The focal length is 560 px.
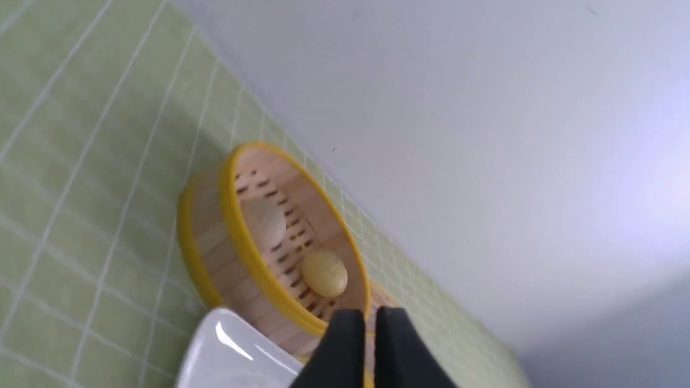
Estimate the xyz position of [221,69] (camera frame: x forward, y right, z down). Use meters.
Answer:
(0.802, -0.177, -0.178)

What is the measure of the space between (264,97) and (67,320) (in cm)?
50.4

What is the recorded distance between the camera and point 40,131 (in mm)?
447

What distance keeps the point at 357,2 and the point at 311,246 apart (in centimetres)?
33.1

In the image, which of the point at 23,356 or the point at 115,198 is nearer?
the point at 23,356

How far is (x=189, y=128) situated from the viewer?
640mm

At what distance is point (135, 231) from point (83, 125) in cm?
10.8

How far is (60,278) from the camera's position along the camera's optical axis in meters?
0.385

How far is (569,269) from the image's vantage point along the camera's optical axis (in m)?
1.097

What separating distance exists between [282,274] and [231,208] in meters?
0.106

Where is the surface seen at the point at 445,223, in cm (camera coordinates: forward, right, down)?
(99.9, 18.0, 5.4)

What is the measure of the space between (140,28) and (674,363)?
4.375 feet

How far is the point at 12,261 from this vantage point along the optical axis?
0.362 metres

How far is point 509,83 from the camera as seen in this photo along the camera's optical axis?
82.7 cm

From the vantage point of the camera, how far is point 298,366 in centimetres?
52.5

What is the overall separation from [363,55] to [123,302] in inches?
19.62

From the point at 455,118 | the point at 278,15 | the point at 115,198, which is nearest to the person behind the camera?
the point at 115,198

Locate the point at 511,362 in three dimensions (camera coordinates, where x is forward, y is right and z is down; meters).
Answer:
(1.210, 0.361, 0.367)

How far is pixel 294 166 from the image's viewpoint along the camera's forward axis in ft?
2.117

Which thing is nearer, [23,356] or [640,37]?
[23,356]

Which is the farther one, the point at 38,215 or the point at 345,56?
the point at 345,56

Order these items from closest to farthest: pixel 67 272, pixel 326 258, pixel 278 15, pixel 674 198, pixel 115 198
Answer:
pixel 67 272, pixel 115 198, pixel 326 258, pixel 278 15, pixel 674 198

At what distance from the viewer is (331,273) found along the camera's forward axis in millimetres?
593
